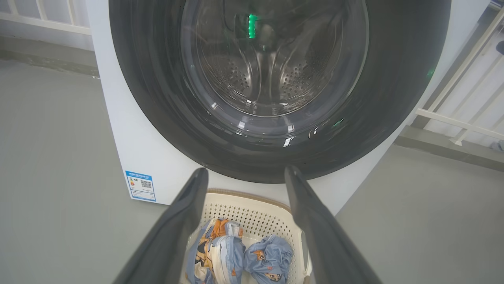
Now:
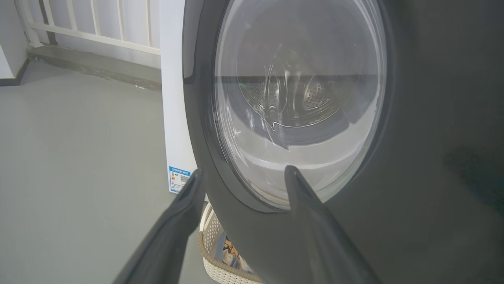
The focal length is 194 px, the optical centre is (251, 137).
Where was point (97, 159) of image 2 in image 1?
[44, 165]
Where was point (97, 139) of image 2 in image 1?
[45, 142]
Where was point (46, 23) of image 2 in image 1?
out of view
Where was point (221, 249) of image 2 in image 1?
[191, 263]
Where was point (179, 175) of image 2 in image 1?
[139, 180]
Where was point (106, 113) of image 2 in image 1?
[56, 110]
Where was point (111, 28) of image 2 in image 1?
[60, 11]
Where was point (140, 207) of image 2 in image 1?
[95, 220]
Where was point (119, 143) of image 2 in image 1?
[71, 145]
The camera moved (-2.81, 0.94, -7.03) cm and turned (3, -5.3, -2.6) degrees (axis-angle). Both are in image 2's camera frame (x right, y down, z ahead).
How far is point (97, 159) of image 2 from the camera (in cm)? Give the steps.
Match in image 1: (44, 165)
Lens distortion: too large to triangulate
Depth by eye ≈ 68.1 cm
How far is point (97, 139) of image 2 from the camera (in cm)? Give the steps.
Match in image 1: (45, 142)
Lens distortion: too large to triangulate
Depth by eye ≈ 75.9 cm
